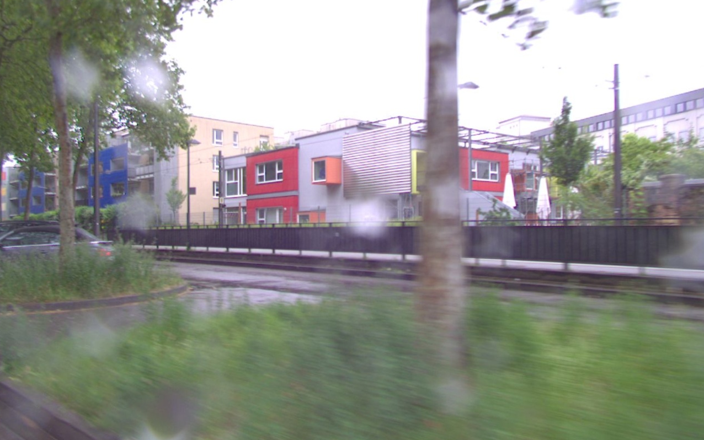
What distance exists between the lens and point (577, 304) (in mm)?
5979

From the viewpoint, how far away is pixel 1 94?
18.5 meters

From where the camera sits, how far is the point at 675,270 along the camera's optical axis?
10058mm

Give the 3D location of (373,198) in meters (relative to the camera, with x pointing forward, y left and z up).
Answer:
(36.67, -1.36, 1.37)

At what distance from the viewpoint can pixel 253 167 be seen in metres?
44.8

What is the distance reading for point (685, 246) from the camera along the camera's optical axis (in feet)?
31.5

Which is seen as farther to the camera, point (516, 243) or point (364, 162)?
point (364, 162)

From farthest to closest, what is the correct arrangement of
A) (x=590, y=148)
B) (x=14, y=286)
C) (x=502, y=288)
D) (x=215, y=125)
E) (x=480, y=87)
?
1. (x=215, y=125)
2. (x=590, y=148)
3. (x=502, y=288)
4. (x=14, y=286)
5. (x=480, y=87)

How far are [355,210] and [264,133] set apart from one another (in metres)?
30.8

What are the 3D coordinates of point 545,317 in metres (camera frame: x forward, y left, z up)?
(11.37, -3.91, -1.93)

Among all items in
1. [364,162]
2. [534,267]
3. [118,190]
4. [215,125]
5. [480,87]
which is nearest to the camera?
[480,87]

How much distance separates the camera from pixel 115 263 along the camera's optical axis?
10688 millimetres

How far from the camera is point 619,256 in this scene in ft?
34.0

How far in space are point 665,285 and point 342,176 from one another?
2821cm

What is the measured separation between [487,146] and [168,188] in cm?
3084

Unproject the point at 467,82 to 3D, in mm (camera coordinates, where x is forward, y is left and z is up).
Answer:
(3872, -802, 930)

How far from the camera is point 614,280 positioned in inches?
404

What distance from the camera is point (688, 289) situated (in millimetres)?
9359

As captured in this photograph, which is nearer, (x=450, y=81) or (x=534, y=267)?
(x=450, y=81)

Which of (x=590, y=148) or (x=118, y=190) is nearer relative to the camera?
(x=590, y=148)

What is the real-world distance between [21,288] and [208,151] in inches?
1964

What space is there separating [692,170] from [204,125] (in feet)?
152

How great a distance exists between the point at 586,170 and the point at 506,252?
1218cm
